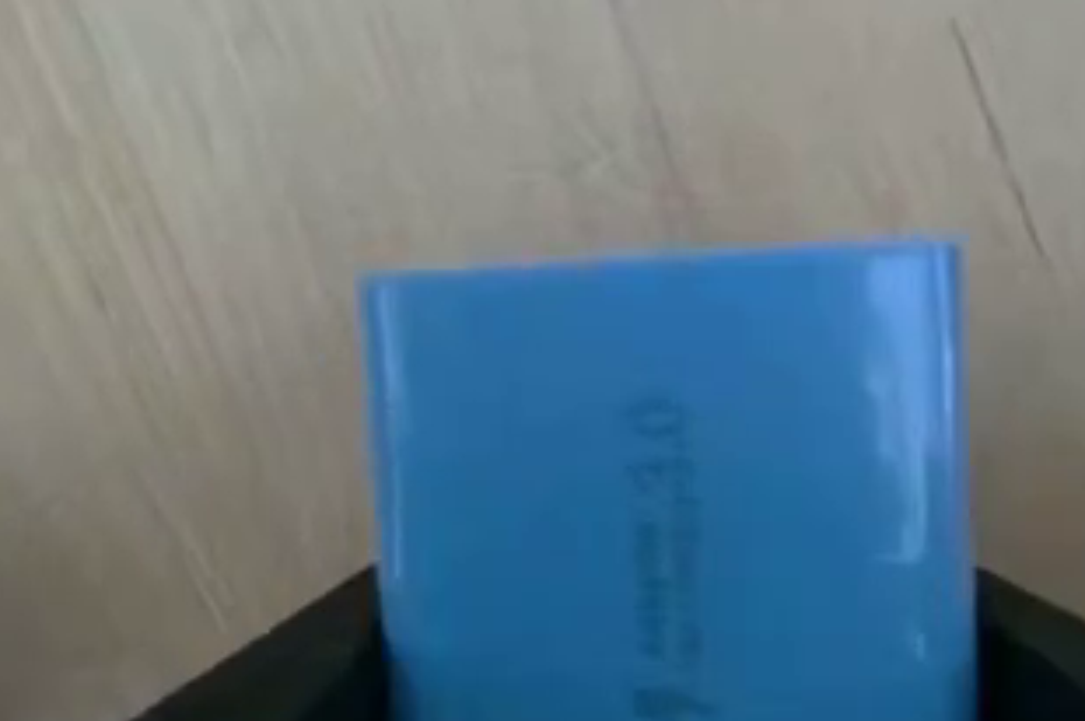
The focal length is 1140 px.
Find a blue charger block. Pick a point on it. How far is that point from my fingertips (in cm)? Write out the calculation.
Where the fingertips would meet: at (684, 612), depth ≈ 10.9 cm
Blue charger block: at (673, 439), depth ≈ 8.1 cm
Forward = object depth − fingertip depth = 8.1 − 10.9 = -2.8 cm
Right of the fingertips ≈ -0.3 cm
Down from the fingertips ≈ -1.7 cm
Total distance = √(forward² + right² + down²) = √((-2.8)² + (-0.3)² + (-1.7)²) = 3.3 cm
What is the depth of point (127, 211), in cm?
10.4
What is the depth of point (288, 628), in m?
0.089
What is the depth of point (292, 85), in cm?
10.2
